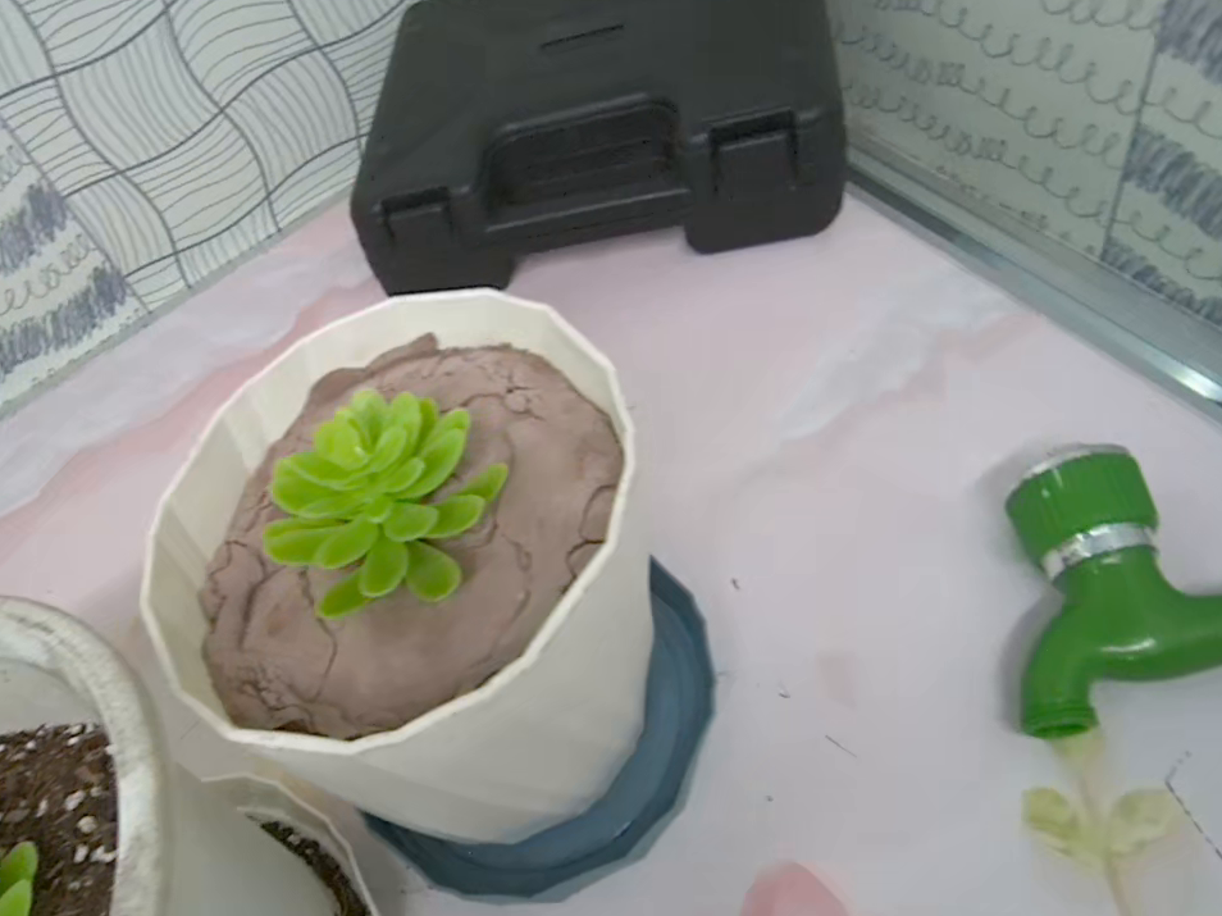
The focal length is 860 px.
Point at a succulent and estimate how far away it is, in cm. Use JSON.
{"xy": [354, 487], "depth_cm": 21.9}
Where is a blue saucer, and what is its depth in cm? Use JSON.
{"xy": [542, 866], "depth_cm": 28.1}
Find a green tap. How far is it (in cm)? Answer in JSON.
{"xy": [1131, 632], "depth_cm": 25.5}
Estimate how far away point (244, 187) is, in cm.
54.8
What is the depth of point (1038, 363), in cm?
33.8
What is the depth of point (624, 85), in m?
0.406
